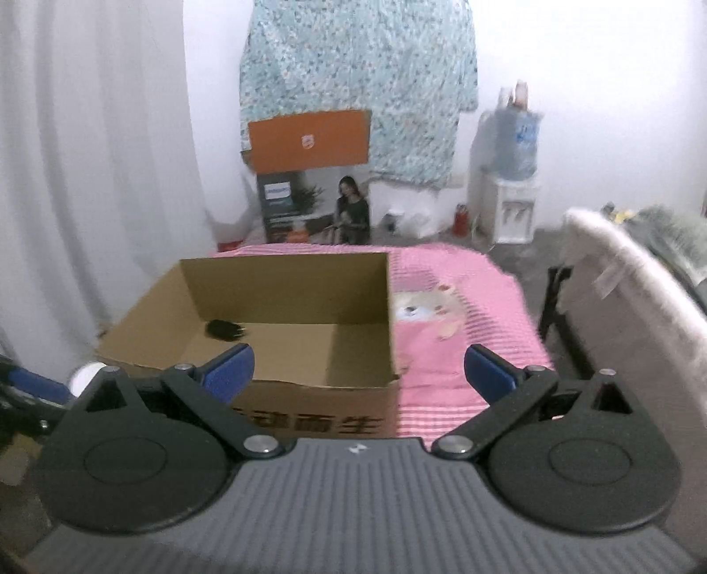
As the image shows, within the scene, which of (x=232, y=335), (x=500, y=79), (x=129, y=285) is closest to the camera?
(x=232, y=335)

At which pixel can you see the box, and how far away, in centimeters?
[283, 393], 23.2 centimeters

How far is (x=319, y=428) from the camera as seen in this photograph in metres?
0.257

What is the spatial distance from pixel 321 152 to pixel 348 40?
905 millimetres

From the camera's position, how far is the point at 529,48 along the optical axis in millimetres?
1374

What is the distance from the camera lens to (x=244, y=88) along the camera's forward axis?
1.669 meters

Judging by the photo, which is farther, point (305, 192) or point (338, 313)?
point (305, 192)

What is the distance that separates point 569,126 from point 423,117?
91.5 cm

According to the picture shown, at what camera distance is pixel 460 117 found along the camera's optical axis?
5.423 ft

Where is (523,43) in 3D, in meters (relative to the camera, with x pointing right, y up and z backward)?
(0.937, 1.303, -1.365)

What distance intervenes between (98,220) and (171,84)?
2.250 ft

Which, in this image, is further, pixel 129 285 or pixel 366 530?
pixel 129 285

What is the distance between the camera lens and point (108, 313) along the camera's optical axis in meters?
1.100

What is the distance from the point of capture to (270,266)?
1.404ft

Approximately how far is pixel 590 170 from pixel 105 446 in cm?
230.5

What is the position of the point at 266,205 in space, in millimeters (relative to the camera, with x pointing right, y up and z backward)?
(-363, 267, -1258)

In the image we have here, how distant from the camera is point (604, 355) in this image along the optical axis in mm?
529

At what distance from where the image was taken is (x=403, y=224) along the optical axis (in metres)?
1.895
